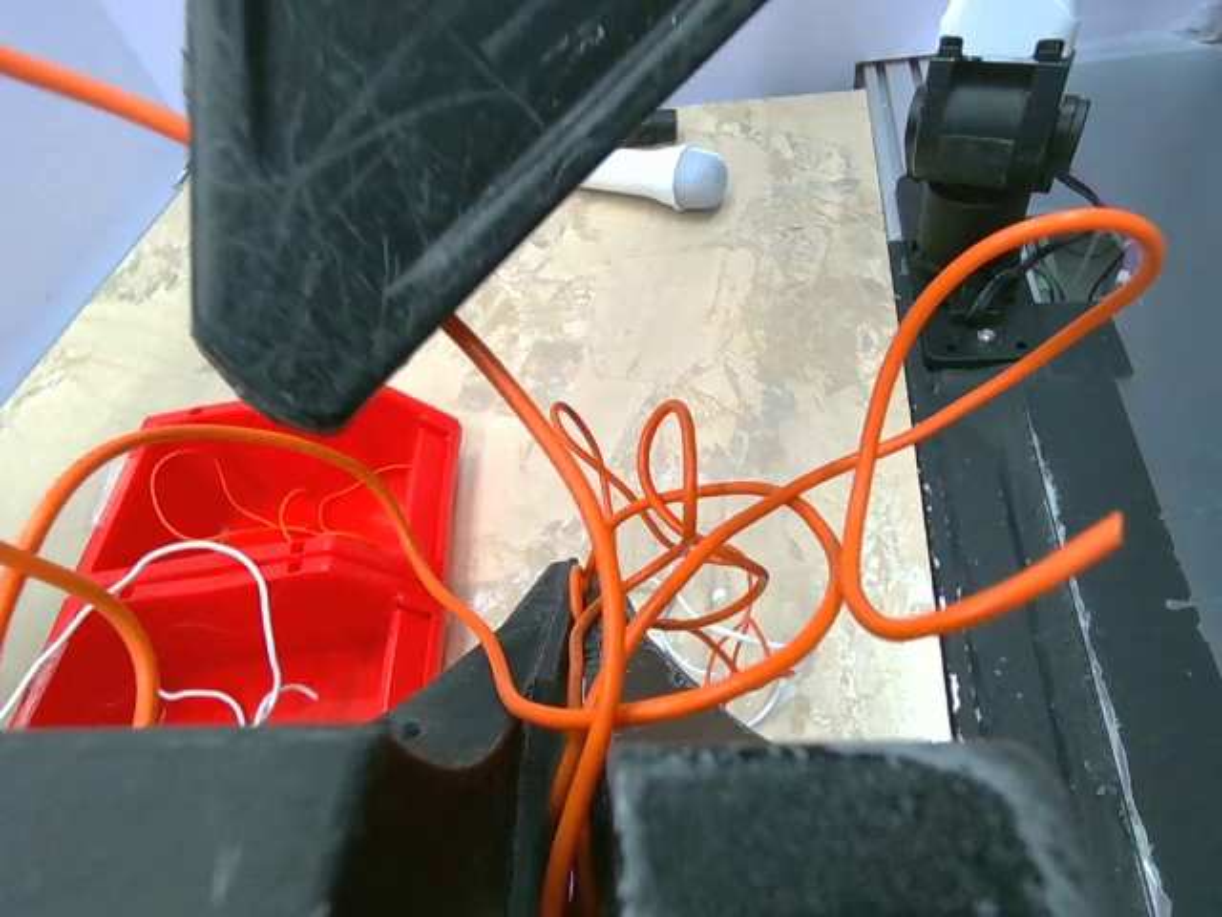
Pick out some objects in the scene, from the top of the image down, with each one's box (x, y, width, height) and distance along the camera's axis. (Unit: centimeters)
red plastic bin: [76, 388, 384, 189]; 47.4 cm
red plastic bin: [15, 539, 430, 189]; 39.6 cm

